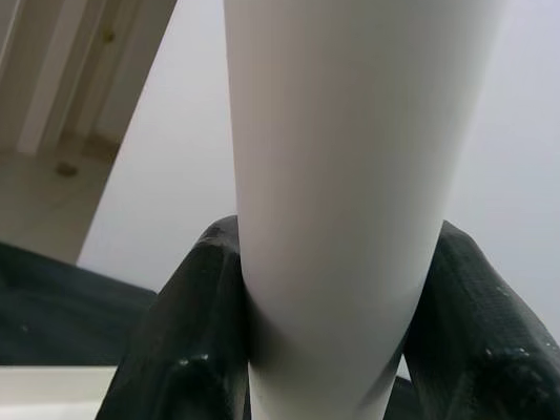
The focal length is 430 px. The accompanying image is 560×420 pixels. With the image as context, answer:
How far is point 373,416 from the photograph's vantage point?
0.272 ft

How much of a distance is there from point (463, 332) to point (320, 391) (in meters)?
0.027

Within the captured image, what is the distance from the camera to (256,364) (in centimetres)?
7.7

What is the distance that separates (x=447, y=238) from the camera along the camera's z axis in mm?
73

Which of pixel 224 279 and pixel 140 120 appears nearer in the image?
pixel 224 279

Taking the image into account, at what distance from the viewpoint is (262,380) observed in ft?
0.258

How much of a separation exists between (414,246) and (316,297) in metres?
0.015

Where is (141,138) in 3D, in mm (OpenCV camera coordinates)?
(-164, -85, 508)

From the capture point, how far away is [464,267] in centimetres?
6.6

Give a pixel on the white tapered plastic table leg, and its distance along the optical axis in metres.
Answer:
[352, 161], 0.052 metres

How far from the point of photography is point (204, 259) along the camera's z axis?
2.74 inches

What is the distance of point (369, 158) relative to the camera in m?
0.052

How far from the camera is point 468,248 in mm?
71

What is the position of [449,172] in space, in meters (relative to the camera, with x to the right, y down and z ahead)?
(0.023, -0.005, 0.058)

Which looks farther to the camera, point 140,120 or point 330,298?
point 140,120

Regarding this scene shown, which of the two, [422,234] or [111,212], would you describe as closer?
[422,234]
